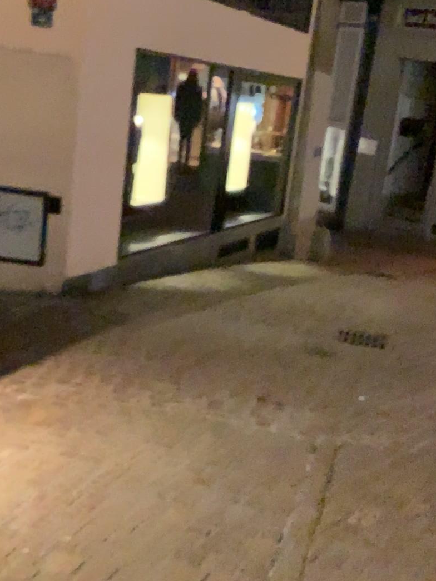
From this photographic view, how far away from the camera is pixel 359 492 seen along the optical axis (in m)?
3.59

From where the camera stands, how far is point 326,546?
304 centimetres

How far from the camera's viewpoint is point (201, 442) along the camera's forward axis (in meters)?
4.02

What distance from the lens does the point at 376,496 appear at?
11.7ft

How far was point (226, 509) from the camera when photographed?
3296 millimetres

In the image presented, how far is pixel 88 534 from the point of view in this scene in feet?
9.59

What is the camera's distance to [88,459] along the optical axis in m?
3.63
